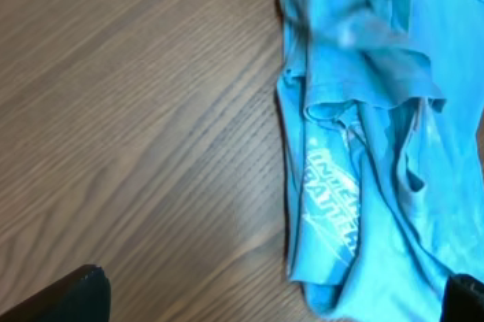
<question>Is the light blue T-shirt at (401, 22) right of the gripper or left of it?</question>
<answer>Right</answer>
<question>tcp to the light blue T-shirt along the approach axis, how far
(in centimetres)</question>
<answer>30.7 cm</answer>
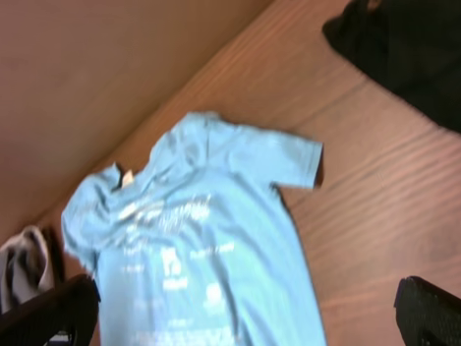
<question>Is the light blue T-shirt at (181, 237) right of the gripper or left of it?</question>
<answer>Left</answer>
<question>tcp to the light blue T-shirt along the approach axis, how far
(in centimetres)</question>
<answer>35.0 cm</answer>
